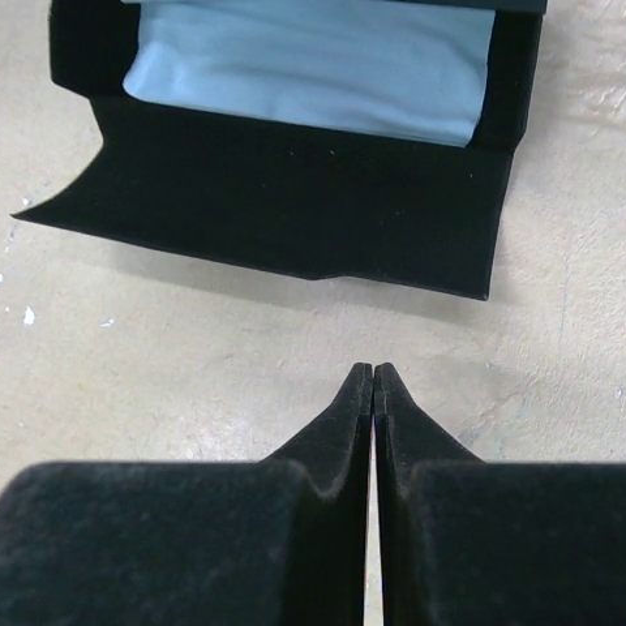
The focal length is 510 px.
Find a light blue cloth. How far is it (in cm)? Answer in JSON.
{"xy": [359, 65], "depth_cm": 18.8}
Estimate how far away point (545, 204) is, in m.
0.182
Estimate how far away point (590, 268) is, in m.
0.181
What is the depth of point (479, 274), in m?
0.177
